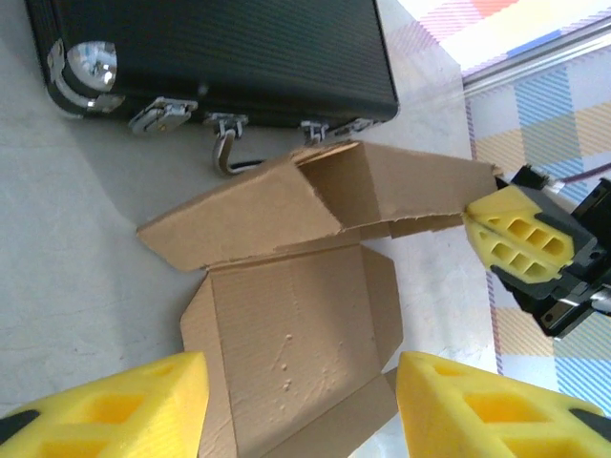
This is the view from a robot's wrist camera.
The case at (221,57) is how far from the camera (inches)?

8.5 in, roughly.

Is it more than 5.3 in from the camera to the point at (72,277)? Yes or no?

Yes.

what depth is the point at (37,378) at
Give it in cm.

Roughly 18.2 cm.

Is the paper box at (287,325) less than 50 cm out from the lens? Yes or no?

Yes.

